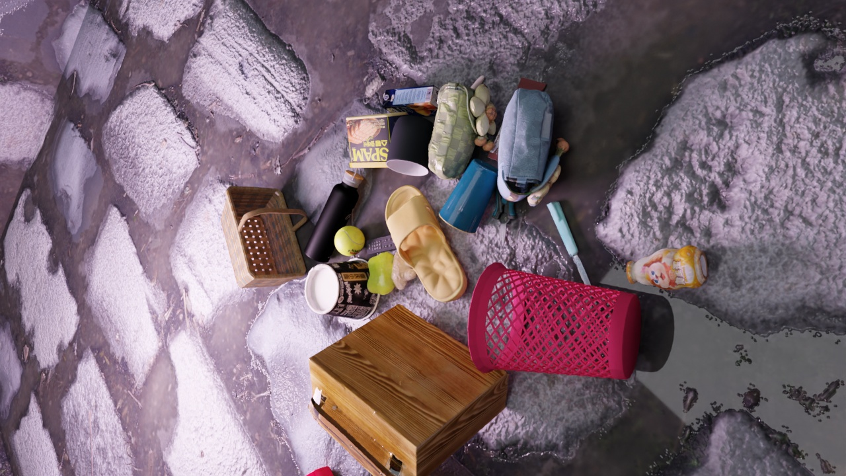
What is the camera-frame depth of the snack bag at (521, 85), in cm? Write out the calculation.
Opposite edges: (541, 81), (488, 157)
Real size across the line of sight ≈ 16.9 cm
Size in the image = √((541 − 488)² + (157 − 81)²) = 93 px
Focal length ≈ 610 px
Depth = focal length × real size ÷ size in the image = 610 × 16.9 ÷ 93 = 110.8 cm
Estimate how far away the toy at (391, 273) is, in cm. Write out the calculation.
Opposite edges: (368, 275), (416, 275)
Real size across the line of sight ≈ 9.8 cm
Size in the image = 416 − 368 = 48 px
Depth = focal length × real size ÷ size in the image = 610 × 9.8 ÷ 48 = 124.5 cm
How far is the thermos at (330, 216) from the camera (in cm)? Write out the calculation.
Opposite edges: (356, 172), (315, 261)
Real size across the line of sight ≈ 21.7 cm
Size in the image = √((356 − 315)² + (261 − 172)²) = 98 px
Depth = focal length × real size ÷ size in the image = 610 × 21.7 ÷ 98 = 135.1 cm
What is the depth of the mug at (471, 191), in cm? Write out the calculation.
Opposite edges: (486, 163), (454, 228)
Real size across the line of sight ≈ 13.3 cm
Size in the image = √((486 − 454)² + (228 − 163)²) = 72 px
Depth = focal length × real size ÷ size in the image = 610 × 13.3 ÷ 72 = 112.7 cm
